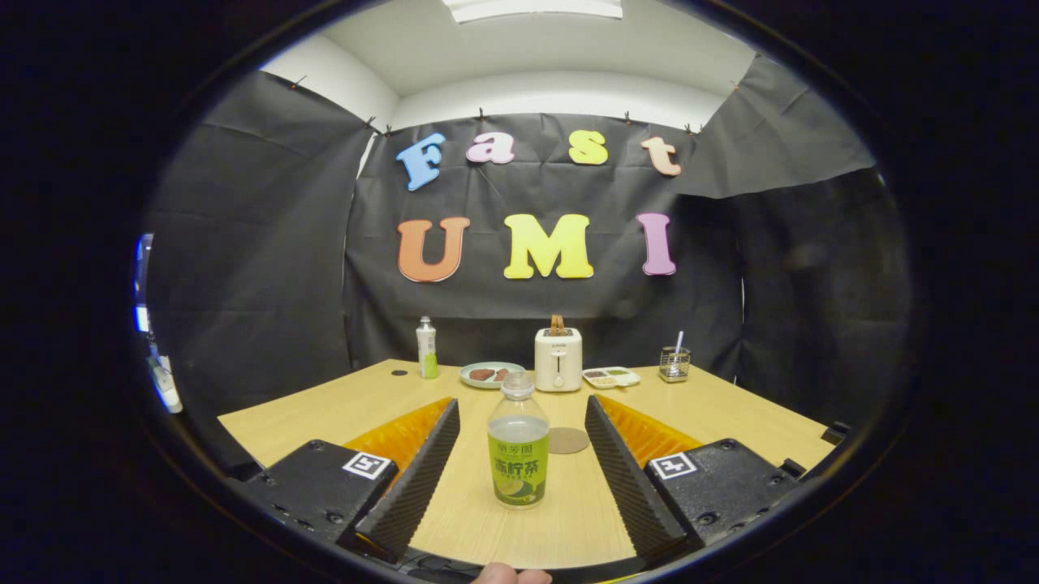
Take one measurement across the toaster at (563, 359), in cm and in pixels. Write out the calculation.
Physical span: about 11.9 cm
Edges: (535, 359), (582, 359)
Span in the image = 582 - 535 = 47 px
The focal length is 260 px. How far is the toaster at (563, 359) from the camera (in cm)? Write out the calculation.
Distance = focal length * physical span / span in the image = 260 * 11.9 / 47 = 65.8 cm
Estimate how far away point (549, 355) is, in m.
0.635
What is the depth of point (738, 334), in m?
0.883
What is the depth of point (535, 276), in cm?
97.3
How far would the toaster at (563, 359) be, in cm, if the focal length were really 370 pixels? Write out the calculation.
Distance = focal length * physical span / span in the image = 370 * 11.9 / 47 = 93.7 cm
